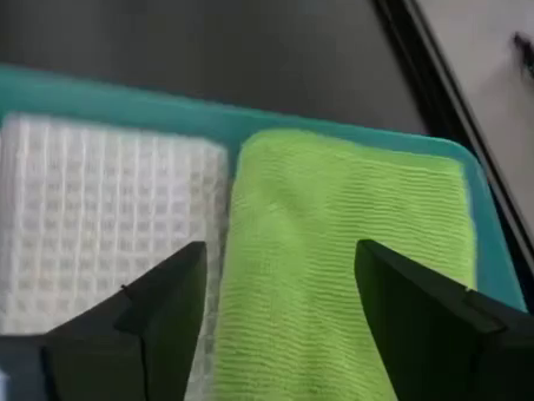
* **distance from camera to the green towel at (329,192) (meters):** 0.16
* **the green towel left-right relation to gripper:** right
